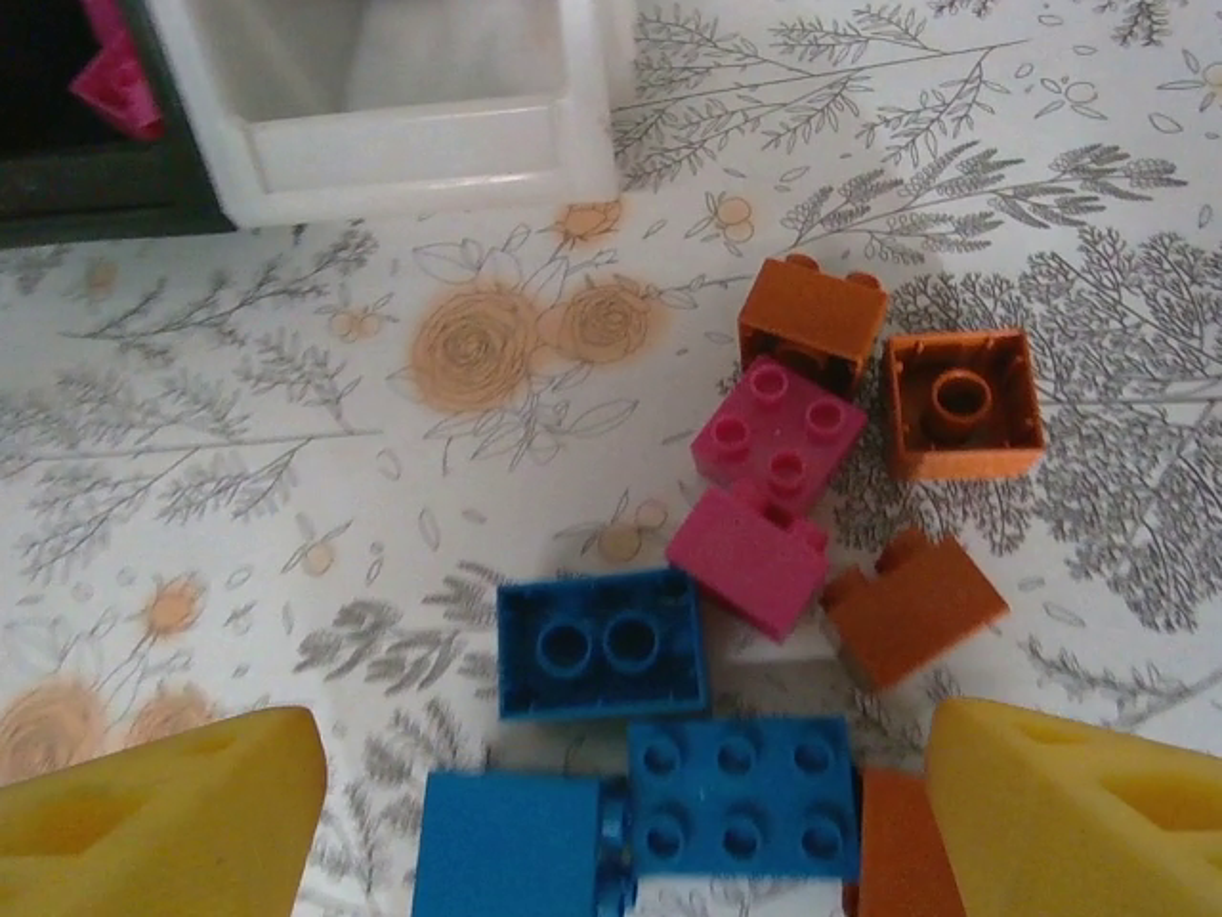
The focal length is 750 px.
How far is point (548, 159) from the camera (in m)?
0.205
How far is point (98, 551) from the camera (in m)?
0.233
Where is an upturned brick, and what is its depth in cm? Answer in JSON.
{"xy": [961, 402], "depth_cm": 18.3}
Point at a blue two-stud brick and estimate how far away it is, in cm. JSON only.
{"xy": [602, 644], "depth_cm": 17.6}
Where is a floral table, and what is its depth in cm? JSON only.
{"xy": [289, 478], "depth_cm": 22.8}
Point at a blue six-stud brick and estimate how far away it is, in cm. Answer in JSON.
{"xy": [741, 791], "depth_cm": 15.6}
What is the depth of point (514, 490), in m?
0.213
